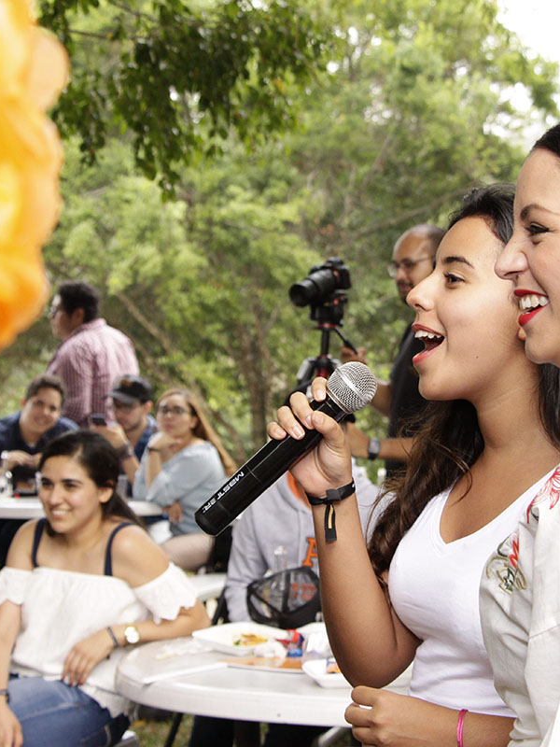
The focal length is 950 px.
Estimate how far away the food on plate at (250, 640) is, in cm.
328.3
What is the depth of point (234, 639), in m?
3.30
